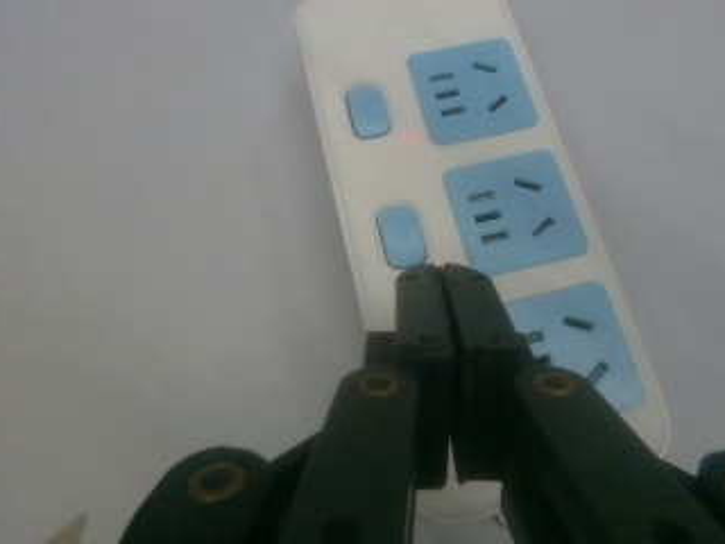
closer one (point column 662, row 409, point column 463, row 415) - point column 463, row 415
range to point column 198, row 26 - 198mm
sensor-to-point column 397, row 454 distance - 57mm
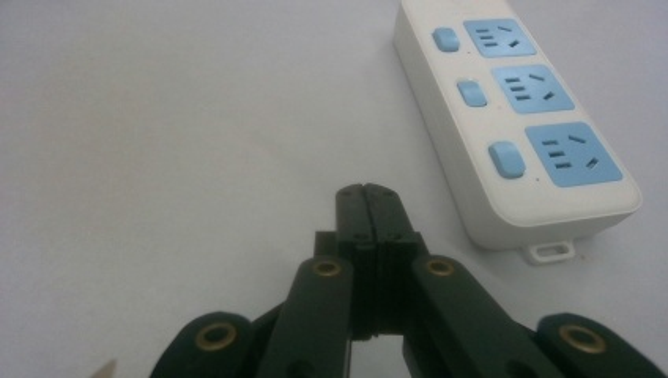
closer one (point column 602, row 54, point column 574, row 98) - point column 574, row 98
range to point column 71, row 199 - 164mm
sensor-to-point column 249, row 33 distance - 233mm
